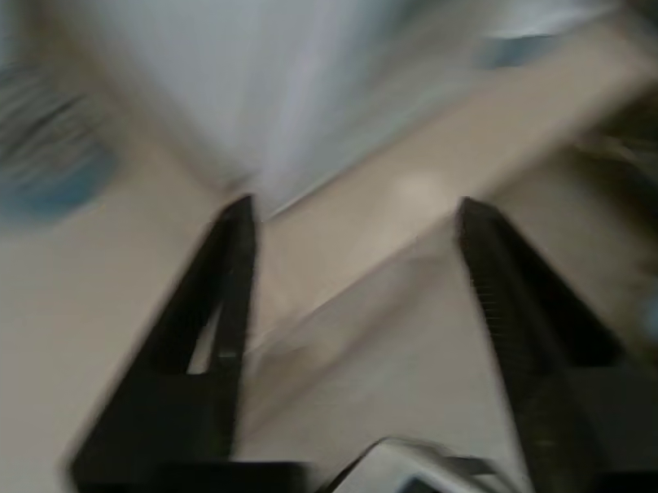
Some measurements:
From the camera, how far is the spot at pixel (272,144)? Reply in plain English. Answer: The spot at pixel (272,144) sits about 17.9 inches away.
From the camera, how far is the spot at pixel (81,45)? Reply in plain English. Answer: The spot at pixel (81,45) sits about 20.7 inches away.
From the camera, how far is the spot at pixel (36,181)? Reply in plain English. Answer: The spot at pixel (36,181) sits about 16.1 inches away.
From the camera, how far is the spot at pixel (277,172)? Reply in plain English. Answer: The spot at pixel (277,172) sits about 18.8 inches away.
From the camera, how far is the spot at pixel (120,346)? Reply in plain English. Answer: The spot at pixel (120,346) sits about 16.0 inches away.
From the camera, how far is the spot at pixel (134,216)? Reply in plain English. Answer: The spot at pixel (134,216) sits about 18.4 inches away.
Distance of the spot at pixel (120,346) relative to the spot at pixel (81,45)? Reply in plain English. Answer: It's about 12.6 inches.
